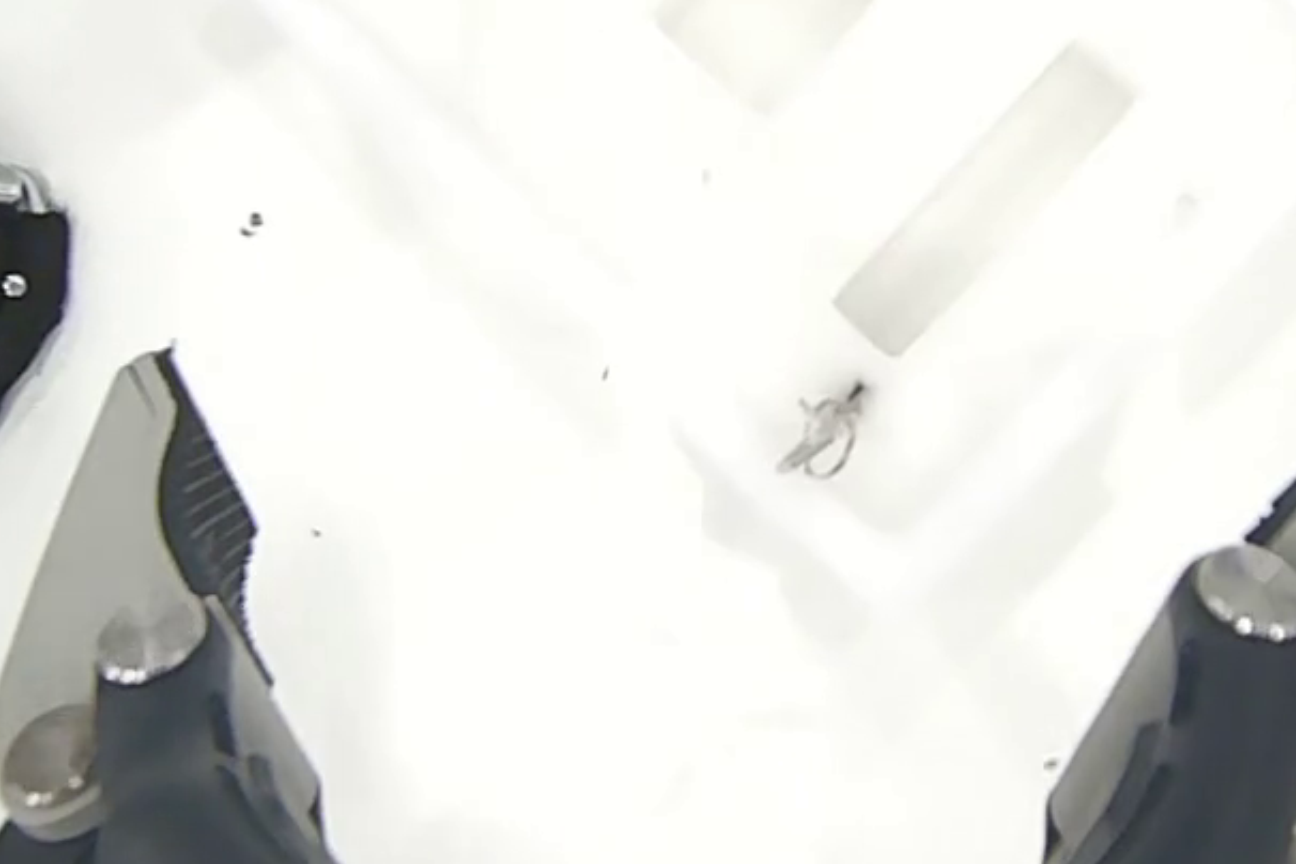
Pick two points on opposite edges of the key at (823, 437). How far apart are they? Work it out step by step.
Actual size ~ 2.8 cm
Opposite edges: (806, 476), (849, 382)
Size in pixels = sqrt((849 - 806)**2 + (476 - 382)**2) = 103 px
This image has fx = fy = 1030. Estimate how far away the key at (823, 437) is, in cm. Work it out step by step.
Depth = focal length * actual size / size in pixels = 1030 * 2.8 / 103 = 28.0 cm
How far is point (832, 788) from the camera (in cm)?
30.3
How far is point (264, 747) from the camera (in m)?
0.08
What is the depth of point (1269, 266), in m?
0.28
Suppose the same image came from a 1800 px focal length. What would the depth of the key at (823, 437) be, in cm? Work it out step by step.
Depth = focal length * actual size / size in pixels = 1800 * 2.8 / 103 = 48.9 cm
